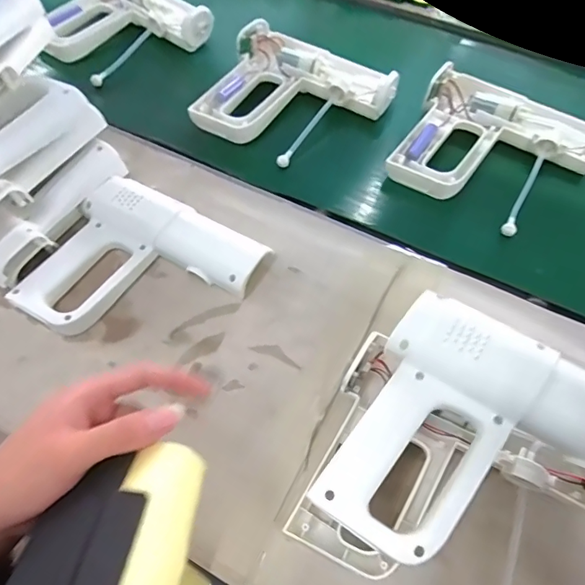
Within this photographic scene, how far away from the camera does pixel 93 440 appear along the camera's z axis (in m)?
0.28

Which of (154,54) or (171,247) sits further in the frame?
(154,54)

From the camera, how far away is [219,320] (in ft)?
1.55

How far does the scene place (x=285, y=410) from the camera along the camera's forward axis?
1.407 ft

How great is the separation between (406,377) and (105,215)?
35.4 centimetres

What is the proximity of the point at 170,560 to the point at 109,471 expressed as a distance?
0.197 feet

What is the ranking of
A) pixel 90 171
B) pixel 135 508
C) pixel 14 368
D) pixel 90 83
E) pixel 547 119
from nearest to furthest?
pixel 135 508
pixel 14 368
pixel 90 171
pixel 547 119
pixel 90 83

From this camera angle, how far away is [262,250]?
47.8 cm

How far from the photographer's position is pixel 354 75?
1.962 ft

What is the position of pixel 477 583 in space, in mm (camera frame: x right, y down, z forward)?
(141, 222, 361)

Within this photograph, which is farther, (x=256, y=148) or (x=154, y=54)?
(x=154, y=54)

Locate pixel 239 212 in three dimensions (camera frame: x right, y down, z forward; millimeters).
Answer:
(-60, -91, 539)

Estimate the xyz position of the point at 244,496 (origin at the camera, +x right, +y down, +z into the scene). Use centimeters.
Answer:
(-4.0, 17.0, 39.6)

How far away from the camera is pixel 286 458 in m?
0.41

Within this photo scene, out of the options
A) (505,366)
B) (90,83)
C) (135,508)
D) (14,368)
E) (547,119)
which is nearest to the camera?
(135,508)

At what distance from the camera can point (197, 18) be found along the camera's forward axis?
648mm

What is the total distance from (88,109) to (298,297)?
0.936 feet

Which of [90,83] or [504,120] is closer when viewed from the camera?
[504,120]

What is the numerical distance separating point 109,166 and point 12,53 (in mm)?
143

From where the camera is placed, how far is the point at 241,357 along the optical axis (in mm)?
452

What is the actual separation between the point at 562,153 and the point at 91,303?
541 millimetres

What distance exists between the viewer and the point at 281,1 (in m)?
0.75

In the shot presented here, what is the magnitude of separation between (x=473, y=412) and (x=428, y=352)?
50mm
